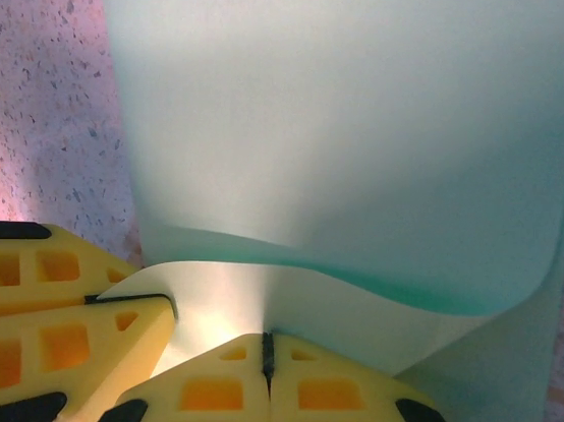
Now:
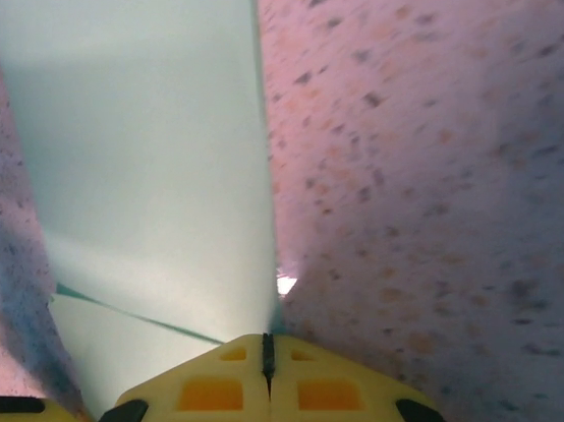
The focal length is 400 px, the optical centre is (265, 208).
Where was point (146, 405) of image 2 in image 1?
on the gripper
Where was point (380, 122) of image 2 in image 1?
out of view
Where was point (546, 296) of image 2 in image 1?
out of view
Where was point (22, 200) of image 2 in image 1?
[97, 126]
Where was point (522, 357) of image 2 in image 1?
out of view
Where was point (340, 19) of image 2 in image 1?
out of view
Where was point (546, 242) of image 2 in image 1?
out of view
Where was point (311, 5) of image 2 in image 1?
out of view
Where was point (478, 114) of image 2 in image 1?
out of view
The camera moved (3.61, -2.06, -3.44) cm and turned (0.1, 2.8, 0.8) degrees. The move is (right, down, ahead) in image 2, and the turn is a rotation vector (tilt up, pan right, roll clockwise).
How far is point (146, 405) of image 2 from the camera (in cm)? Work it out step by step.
In image 1: it moves with the camera, so can't triangulate
Estimated depth: about 6.2 cm
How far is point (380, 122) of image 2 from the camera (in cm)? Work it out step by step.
In image 1: out of view, so can't triangulate
Estimated depth: about 6.8 cm
